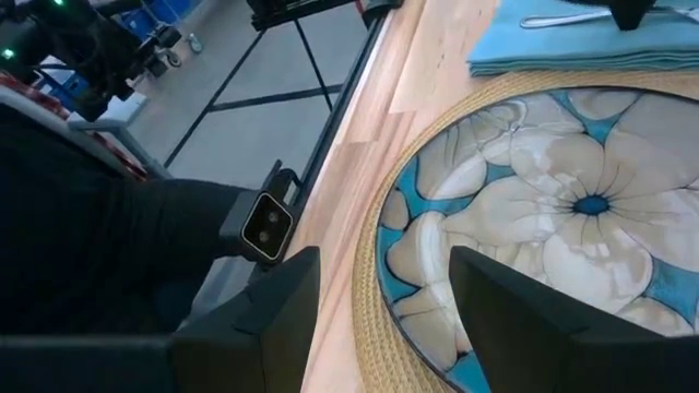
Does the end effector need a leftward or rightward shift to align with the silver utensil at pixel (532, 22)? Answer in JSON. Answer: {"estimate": "right"}
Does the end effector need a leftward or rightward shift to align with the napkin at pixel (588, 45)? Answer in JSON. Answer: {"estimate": "right"}
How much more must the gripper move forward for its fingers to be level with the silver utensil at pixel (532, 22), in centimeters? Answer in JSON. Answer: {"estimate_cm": 26.0}
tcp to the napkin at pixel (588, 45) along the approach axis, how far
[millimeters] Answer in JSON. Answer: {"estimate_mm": 201}
